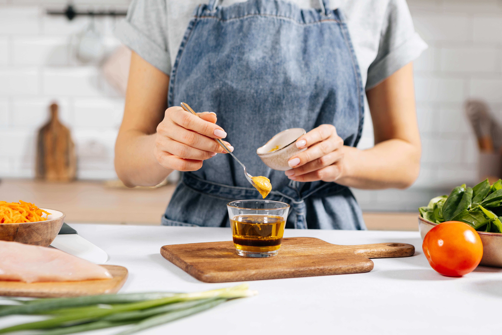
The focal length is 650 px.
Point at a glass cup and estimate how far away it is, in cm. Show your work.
Pixel: (257, 226)
Edge pixels: (257, 200), (258, 257)
Size in the image = sqrt((258 - 257)**2 + (257 - 200)**2) = 57 px
Physical size ~ 7.3 cm
Distance from the camera = focal length * physical size / size in the image = 650 * 7.3 / 57 = 83.2 cm
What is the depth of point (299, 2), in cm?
111.0
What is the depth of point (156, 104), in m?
1.122
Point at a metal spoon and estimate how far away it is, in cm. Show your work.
Pixel: (223, 145)
Edge pixels: (182, 102), (255, 187)
Size in the image = sqrt((255 - 182)**2 + (187 - 102)**2) = 112 px
Physical size ~ 15.0 cm
Distance from the camera = focal length * physical size / size in the image = 650 * 15.0 / 112 = 87.1 cm
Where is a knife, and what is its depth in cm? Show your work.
Pixel: (78, 246)
Edge pixels: (58, 235), (107, 260)
Size in the image = sqrt((107 - 58)**2 + (260 - 235)**2) = 55 px
Physical size ~ 7.1 cm
Distance from the camera = focal length * physical size / size in the image = 650 * 7.1 / 55 = 83.9 cm
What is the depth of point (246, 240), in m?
0.808
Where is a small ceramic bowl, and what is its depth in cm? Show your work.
Pixel: (281, 148)
Edge pixels: (265, 163), (302, 128)
Size in the image = sqrt((302 - 265)**2 + (163 - 128)**2) = 51 px
Physical size ~ 7.4 cm
Distance from the camera = focal length * physical size / size in the image = 650 * 7.4 / 51 = 94.3 cm
